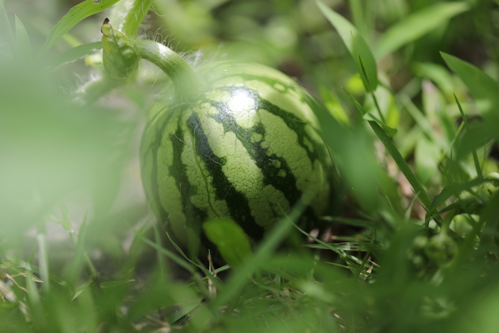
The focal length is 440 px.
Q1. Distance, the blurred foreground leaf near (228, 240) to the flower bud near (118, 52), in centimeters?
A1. 8.9

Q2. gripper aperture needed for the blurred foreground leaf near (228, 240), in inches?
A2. 0.5

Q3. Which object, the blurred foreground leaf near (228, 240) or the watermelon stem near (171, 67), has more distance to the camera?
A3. watermelon stem

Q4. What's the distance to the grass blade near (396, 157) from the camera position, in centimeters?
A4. 17.9

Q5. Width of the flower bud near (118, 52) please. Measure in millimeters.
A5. 15

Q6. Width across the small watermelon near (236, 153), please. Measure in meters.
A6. 0.078

